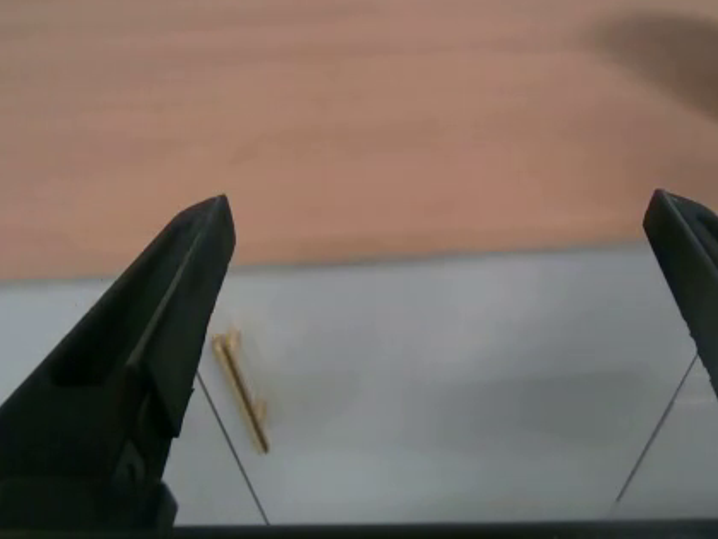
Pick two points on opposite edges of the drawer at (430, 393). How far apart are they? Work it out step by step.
Real span ≈ 39.6 cm
Opposite edges: (218, 408), (680, 376)
Apparent span = √((680 - 218)² + (408 - 376)²) = 463 px
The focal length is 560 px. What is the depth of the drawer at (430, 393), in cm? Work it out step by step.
Depth = focal length × real span / apparent span = 560 × 39.6 / 463 = 47.9 cm
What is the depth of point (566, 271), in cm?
36.4
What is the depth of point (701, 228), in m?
0.11
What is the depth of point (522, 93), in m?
0.46
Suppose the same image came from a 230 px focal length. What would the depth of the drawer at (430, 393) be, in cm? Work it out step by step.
Depth = focal length × real span / apparent span = 230 × 39.6 / 463 = 19.7 cm
